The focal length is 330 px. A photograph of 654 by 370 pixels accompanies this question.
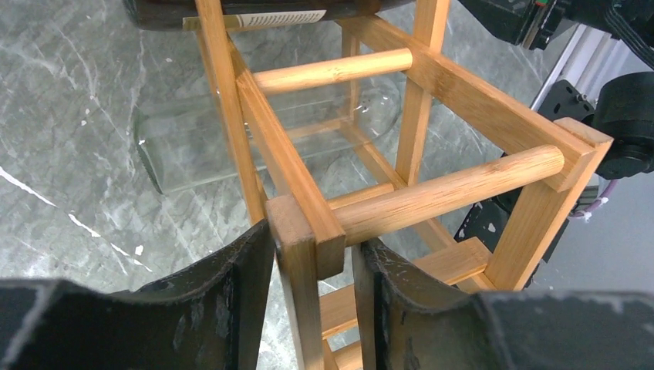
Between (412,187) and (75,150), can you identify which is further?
(75,150)

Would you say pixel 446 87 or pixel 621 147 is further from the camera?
pixel 621 147

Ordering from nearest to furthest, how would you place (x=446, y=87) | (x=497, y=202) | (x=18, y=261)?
(x=446, y=87) → (x=18, y=261) → (x=497, y=202)

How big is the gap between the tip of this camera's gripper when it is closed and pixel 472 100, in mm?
98

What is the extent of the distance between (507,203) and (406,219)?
33.5cm

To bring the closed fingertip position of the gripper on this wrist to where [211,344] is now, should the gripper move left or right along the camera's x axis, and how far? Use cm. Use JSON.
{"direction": "left", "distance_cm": 1.6}

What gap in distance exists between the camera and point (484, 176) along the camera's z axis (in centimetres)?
12.0

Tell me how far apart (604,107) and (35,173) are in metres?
0.520

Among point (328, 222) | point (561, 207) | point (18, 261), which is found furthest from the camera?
point (18, 261)

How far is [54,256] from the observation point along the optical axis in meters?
0.274

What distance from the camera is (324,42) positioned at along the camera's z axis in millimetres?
356

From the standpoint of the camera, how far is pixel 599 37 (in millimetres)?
465

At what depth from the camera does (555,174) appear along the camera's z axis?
134 millimetres

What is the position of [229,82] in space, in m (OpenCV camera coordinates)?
(-0.046, -0.050, 0.157)

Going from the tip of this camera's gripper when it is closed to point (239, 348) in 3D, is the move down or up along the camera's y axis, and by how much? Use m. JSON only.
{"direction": "down", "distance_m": 0.024}

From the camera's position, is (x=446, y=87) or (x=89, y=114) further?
(x=89, y=114)

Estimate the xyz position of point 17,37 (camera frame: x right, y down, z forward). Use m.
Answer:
(-0.263, -0.127, 0.281)

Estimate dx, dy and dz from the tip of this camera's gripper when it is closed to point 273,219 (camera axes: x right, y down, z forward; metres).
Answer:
(-0.011, -0.007, -0.041)

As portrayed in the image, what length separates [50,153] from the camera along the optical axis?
280mm

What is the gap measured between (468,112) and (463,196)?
0.213 ft

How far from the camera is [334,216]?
10.7cm

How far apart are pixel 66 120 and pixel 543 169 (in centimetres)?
35.0

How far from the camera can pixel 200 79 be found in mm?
318

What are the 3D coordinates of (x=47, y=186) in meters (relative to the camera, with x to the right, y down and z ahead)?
(-0.234, 0.000, 0.277)

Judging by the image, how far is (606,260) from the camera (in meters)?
0.430

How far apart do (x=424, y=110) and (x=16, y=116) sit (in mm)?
328

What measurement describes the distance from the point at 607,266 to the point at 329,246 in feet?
1.635
